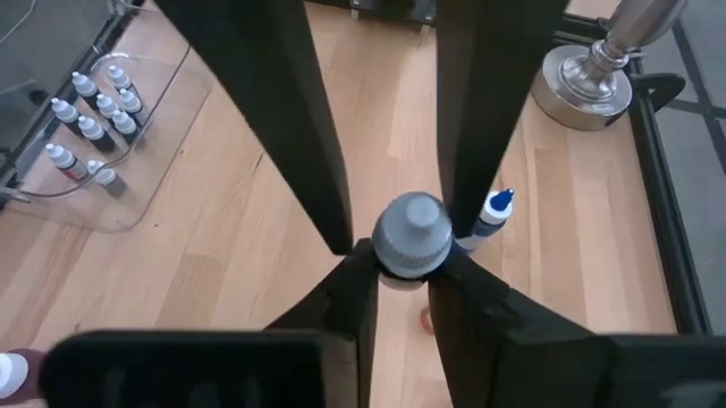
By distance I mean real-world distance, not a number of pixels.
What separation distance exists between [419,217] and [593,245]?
0.436m

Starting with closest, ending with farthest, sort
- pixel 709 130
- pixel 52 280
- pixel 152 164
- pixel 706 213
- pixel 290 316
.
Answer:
pixel 290 316 < pixel 52 280 < pixel 152 164 < pixel 706 213 < pixel 709 130

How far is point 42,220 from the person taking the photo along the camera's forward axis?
14.40 inches

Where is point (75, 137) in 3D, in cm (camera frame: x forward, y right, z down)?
(41.1, -32.3, -7.2)

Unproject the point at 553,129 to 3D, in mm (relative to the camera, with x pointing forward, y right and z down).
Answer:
(494, 258, -97)

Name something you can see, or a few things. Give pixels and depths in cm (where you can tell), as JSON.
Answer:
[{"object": "grey-capped bottle", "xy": [411, 231], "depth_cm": 7.5}, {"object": "blue-tipped white bottle", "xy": [490, 213]}]

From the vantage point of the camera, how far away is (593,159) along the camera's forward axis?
47.9cm

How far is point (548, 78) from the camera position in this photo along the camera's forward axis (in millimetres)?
491

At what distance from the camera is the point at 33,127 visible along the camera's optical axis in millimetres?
410

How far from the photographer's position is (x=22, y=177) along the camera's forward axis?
38.3 centimetres

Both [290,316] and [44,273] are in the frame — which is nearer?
[290,316]

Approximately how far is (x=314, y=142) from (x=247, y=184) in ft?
1.191

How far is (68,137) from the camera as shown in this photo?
410 mm

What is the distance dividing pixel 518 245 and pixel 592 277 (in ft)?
0.286

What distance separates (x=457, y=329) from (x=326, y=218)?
3.7 centimetres

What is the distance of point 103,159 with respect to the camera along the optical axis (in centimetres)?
40.2

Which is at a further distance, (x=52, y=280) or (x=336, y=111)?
(x=336, y=111)

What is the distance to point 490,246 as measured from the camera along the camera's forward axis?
40.8 centimetres
